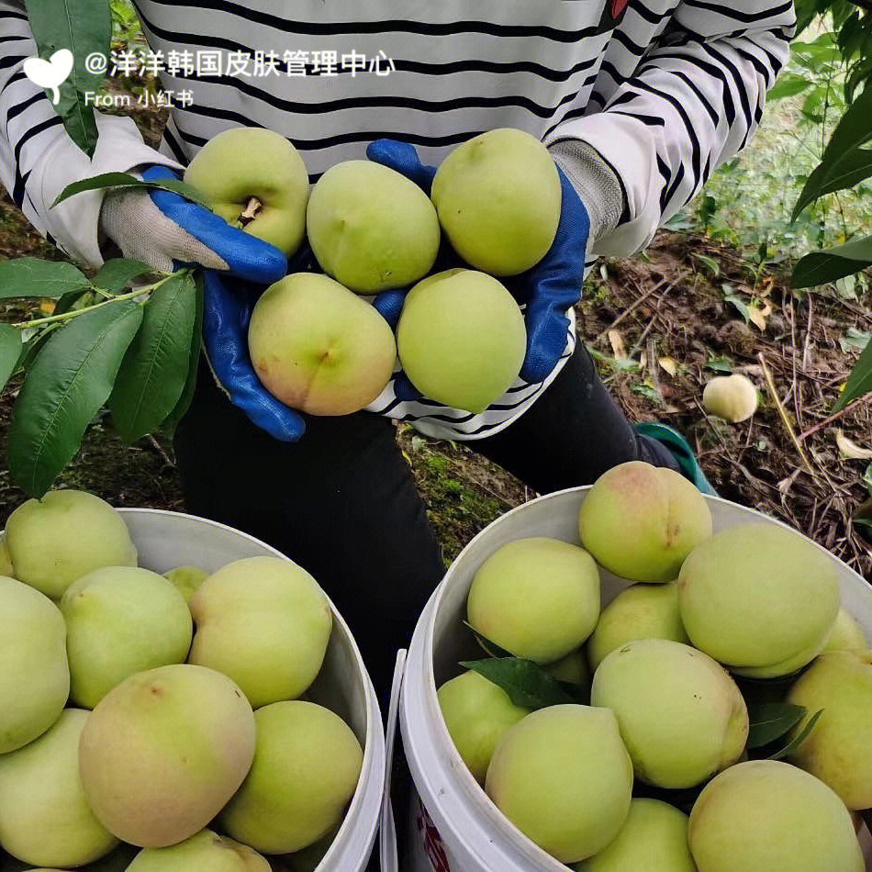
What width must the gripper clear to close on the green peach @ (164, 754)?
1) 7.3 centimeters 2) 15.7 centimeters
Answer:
1)
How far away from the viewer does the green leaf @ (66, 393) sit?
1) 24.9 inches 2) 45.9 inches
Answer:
1)
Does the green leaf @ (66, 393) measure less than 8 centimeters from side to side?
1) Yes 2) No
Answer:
1)
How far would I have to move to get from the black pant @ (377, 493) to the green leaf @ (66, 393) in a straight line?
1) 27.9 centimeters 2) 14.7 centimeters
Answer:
1)
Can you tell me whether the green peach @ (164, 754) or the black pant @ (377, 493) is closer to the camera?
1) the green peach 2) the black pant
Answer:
1)
